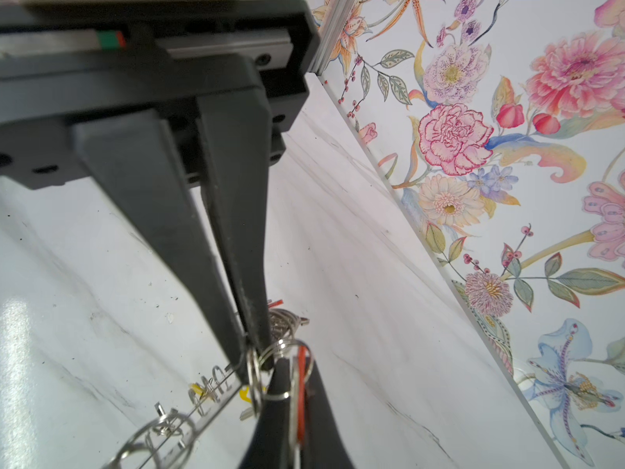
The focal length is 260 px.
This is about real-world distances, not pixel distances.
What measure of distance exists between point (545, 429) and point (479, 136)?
535 mm

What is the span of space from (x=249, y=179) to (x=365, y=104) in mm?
744

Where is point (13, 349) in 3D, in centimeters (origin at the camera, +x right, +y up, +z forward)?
(-32.0, -11.6, 26.1)

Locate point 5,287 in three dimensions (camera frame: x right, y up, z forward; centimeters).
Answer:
(-35.4, -5.8, 27.7)

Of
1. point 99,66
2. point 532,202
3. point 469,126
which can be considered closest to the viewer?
point 99,66

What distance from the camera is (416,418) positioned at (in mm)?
429

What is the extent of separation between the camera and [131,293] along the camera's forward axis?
12.94 inches

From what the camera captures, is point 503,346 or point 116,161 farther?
point 503,346

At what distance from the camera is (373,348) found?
1.471 ft

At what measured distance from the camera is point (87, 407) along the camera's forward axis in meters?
0.27

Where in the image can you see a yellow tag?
(245,392)

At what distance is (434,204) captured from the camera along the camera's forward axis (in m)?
0.64

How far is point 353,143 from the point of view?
2.273ft

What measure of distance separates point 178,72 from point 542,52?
1.977 ft

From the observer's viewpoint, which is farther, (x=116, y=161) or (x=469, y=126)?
(x=469, y=126)

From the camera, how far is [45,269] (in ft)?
0.98

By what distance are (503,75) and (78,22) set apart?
0.62 m

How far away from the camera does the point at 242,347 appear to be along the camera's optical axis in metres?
0.08
